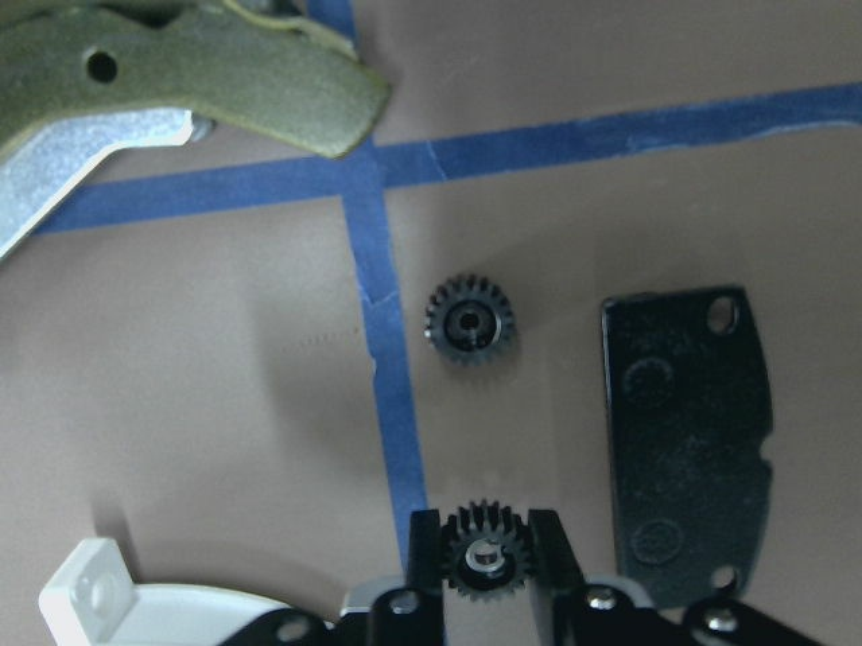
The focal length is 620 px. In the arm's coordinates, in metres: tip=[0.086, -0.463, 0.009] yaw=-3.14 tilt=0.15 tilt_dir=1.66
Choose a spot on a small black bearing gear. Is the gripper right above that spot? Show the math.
Small black bearing gear: at (481, 569)
Where the gripper would land: (482, 548)
Error right in the image ~ -0.002 m
Error up in the image ~ 0.004 m
Image right, in the arm's axes = (cos(yaw), sin(yaw)) = (cos(-3.14), sin(-3.14)) = (-1.000, -0.002)
Image up, in the arm's axes = (-sin(yaw), cos(yaw)) = (0.002, -1.000)
Move = error right * image right + error up * image up = -0.002 * (-1.000, -0.002) + 0.004 * (0.002, -1.000) = (0.002, -0.004) m
Target = tip + move = (0.086, -0.463) + (0.002, -0.004) = (0.088, -0.467) m
Length of the move = sqrt(0.002**2 + (-0.004)**2) = 0.004 m
Lined up (within 0.02 m)? 0.004 < 0.02, so yes
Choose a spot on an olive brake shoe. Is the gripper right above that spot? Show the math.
Olive brake shoe: at (204, 67)
Where the gripper would land: (482, 548)
Error right in the image ~ -0.056 m
Error up in the image ~ 0.114 m
Image right, in the arm's axes = (cos(yaw), sin(yaw)) = (cos(-3.14), sin(-3.14)) = (-1.000, -0.002)
Image up, in the arm's axes = (-sin(yaw), cos(yaw)) = (0.002, -1.000)
Move = error right * image right + error up * image up = -0.056 * (-1.000, -0.002) + 0.114 * (0.002, -1.000) = (0.056, -0.114) m
Target = tip + move = (0.086, -0.463) + (0.056, -0.114) = (0.142, -0.577) m
Length of the move = sqrt(0.056**2 + (-0.114)**2) = 0.127 m
Lined up (within 0.02 m)? 0.127 >= 0.02, so no
